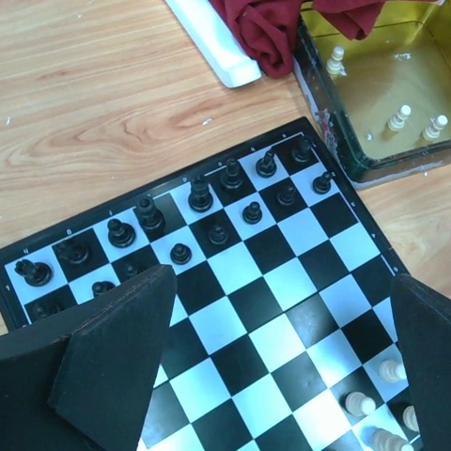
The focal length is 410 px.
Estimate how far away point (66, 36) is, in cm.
37.2
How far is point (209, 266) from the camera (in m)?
0.309
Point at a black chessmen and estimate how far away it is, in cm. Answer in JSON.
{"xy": [37, 272], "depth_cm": 27.4}
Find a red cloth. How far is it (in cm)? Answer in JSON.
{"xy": [260, 21], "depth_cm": 33.7}
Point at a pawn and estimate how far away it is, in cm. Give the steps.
Location: (360, 404)
Opposite edges: (345, 404), (375, 404)
Apparent size = 375 - 345 = 30 px
True size ≈ 2.1 cm
Depth = focal length · true size / apparent size = 410 · 2.1 / 30 = 28.7 cm
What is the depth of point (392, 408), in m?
0.298
